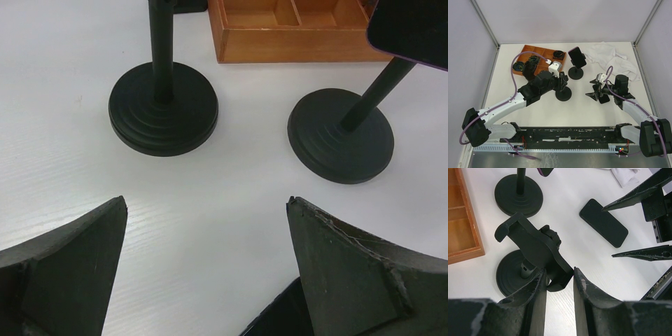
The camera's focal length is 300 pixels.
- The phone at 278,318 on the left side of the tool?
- No
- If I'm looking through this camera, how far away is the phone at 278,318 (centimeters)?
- 23.7 cm
